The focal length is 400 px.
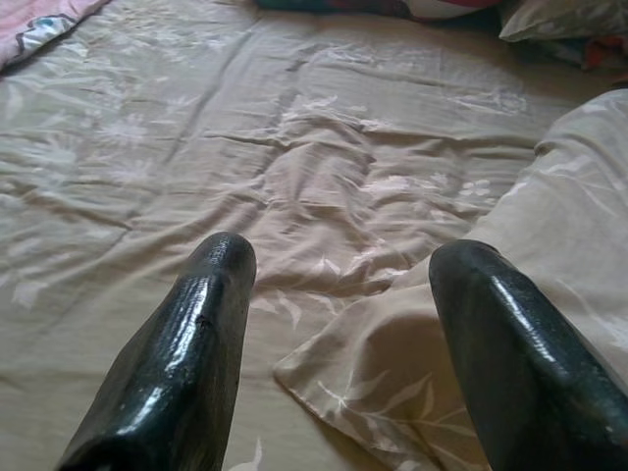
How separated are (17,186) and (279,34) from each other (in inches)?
23.83

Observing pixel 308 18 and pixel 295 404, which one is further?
pixel 308 18

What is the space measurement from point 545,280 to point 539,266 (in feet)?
0.056

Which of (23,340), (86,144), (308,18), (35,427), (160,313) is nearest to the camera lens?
(160,313)

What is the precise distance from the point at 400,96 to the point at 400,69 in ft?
0.334

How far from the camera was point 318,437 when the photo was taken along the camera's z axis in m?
0.349

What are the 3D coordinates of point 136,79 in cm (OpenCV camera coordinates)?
(-33.7, -29.3, 72.5)

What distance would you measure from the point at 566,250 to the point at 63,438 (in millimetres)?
485

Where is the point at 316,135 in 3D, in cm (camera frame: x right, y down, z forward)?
(-0.3, -16.5, 64.3)

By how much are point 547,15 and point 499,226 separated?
56.8 cm

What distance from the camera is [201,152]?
600mm

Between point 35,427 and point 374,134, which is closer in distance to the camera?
point 35,427

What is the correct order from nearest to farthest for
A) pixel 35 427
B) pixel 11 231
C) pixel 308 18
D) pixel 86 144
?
pixel 35 427 → pixel 11 231 → pixel 86 144 → pixel 308 18

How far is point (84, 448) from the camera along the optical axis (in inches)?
2.08

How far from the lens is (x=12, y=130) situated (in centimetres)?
60.2

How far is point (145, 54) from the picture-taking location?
786 mm

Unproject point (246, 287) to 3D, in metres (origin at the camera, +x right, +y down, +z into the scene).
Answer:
(-0.018, 0.013, 0.098)

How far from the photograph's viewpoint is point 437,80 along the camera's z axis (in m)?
0.778

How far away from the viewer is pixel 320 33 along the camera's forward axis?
0.879m

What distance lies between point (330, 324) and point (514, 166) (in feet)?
1.377

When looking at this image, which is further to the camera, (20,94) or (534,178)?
(20,94)

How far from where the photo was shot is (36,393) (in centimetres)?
35.9

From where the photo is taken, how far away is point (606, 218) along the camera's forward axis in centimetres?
40.2
